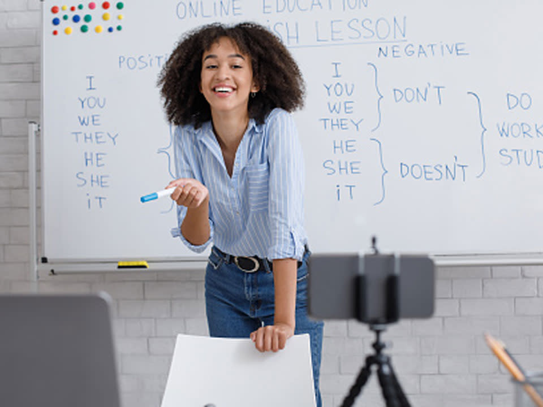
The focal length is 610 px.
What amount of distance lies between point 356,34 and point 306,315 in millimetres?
1457

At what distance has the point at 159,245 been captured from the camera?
2443 millimetres

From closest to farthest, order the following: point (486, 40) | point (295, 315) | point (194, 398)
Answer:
point (194, 398) → point (295, 315) → point (486, 40)

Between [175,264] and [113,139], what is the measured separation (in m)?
0.57

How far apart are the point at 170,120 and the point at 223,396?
2.33 ft

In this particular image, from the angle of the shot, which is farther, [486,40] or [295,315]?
[486,40]

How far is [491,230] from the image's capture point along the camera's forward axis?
2.33 m

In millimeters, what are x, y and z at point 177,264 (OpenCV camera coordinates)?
(-373, 241, 2423)

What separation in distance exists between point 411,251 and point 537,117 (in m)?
0.71

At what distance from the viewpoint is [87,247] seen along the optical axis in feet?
8.11

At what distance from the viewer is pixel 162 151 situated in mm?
2480

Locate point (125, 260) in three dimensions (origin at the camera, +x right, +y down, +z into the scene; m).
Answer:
(-0.59, 0.23, 2.45)

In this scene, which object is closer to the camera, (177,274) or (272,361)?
(272,361)

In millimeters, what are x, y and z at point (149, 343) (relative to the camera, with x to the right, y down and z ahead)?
(-535, 612, 2674)

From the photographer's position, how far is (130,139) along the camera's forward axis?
2.48 metres

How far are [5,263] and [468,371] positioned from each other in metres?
2.07

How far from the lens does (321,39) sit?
243 centimetres

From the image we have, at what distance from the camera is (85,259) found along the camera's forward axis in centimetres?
247

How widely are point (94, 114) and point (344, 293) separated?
2.14m

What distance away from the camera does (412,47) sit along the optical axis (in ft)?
7.86

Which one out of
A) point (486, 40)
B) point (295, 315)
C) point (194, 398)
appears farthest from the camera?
point (486, 40)

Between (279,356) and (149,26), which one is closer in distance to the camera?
(279,356)

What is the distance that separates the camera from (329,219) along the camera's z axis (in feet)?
7.82
